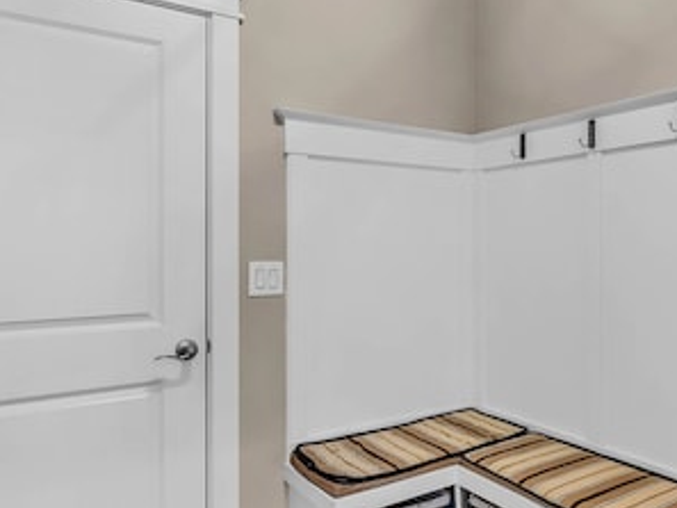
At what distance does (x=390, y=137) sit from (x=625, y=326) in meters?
1.18

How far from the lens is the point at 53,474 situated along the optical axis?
2.02 m

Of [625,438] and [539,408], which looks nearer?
[625,438]

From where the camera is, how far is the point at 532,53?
7.94ft

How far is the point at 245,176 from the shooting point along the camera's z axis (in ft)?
7.44

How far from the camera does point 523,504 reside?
6.00 ft

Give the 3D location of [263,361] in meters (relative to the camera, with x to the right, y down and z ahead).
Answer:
(-0.24, 0.38, 2.30)

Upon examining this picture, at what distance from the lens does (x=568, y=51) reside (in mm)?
2239

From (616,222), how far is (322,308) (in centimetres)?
113

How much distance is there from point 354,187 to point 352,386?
774 mm

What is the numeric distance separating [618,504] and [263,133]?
1685 millimetres

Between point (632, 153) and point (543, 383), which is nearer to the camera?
point (632, 153)

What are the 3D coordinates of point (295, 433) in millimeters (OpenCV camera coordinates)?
(-132, 656, 2332)

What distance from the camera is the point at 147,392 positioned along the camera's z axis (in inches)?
84.0

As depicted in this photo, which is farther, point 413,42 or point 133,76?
point 413,42

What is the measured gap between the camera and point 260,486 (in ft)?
7.50

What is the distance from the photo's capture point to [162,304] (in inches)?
84.5

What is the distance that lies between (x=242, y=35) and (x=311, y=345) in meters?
1.12

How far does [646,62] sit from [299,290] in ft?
4.80

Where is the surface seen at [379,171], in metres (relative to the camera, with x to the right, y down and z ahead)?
(0.19, -0.33, 2.50)
